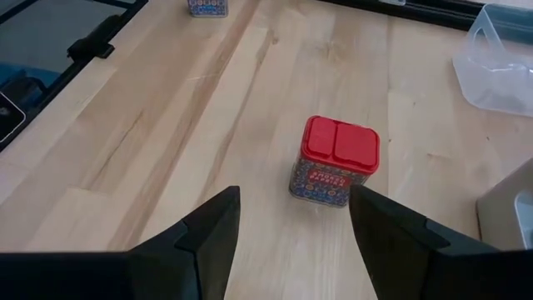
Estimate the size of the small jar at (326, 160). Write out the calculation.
True size ~ 6.2 cm
Edge pixels: (299, 154), (373, 173)
Size in the image = sqrt((373 - 299)**2 + (173 - 154)**2) = 76 px
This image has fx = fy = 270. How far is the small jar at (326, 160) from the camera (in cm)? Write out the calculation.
Distance from the camera = focal length * true size / size in the image = 270 * 6.2 / 76 = 22.0 cm
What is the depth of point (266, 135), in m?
0.327
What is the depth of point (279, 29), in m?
0.453
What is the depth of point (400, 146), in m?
0.334
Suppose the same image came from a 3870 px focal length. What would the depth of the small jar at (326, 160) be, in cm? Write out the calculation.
Distance from the camera = focal length * true size / size in the image = 3870 * 6.2 / 76 = 315.7 cm
